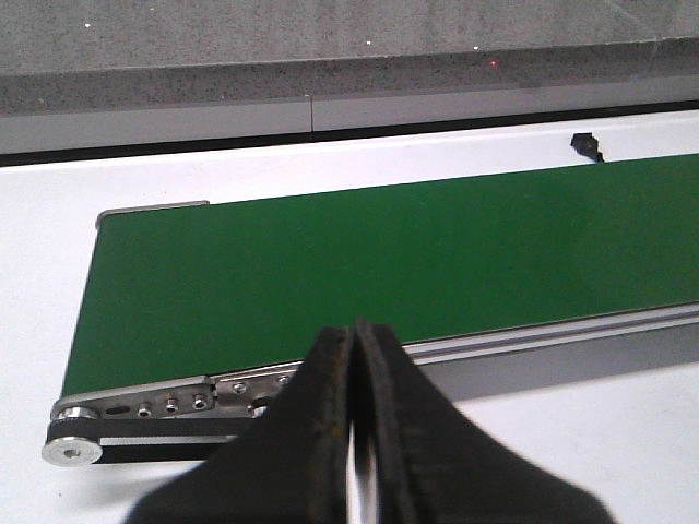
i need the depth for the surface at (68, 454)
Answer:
27 centimetres
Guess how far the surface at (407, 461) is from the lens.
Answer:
7 centimetres
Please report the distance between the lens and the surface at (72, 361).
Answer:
30 centimetres
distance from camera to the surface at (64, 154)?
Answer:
56 centimetres
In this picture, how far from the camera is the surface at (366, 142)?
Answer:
59 centimetres
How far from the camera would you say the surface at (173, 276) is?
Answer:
35 centimetres
